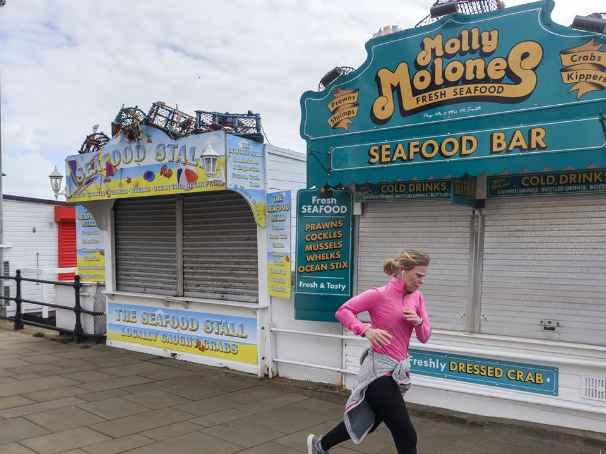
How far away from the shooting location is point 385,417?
400cm

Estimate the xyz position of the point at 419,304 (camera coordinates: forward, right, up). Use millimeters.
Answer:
(4254, 842, -559)

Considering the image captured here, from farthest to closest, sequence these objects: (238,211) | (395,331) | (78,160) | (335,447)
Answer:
(78,160)
(238,211)
(335,447)
(395,331)

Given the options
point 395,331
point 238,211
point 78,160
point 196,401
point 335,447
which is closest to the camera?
point 395,331

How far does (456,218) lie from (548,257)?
1.05m

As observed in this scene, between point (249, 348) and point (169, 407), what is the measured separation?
174 centimetres

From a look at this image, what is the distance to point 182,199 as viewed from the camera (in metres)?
9.35

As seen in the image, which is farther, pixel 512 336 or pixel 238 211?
pixel 238 211

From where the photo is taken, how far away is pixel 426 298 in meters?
6.62

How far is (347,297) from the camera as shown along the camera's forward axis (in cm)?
707

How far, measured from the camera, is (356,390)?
4088mm

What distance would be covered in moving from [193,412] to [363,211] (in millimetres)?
3079

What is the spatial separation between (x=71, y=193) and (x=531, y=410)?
8.11m

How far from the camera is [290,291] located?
7.67m

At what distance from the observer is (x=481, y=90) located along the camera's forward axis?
587cm

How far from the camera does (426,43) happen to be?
20.6 feet

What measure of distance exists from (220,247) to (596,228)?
203 inches

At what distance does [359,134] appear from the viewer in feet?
22.2

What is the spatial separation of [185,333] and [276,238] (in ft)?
7.91

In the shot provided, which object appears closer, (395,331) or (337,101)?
(395,331)

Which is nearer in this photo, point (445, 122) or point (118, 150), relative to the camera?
point (445, 122)

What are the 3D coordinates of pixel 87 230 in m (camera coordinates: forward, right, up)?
(11.89, -4.34, -0.07)

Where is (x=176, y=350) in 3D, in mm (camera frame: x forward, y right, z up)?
(9237, -2000, -1961)
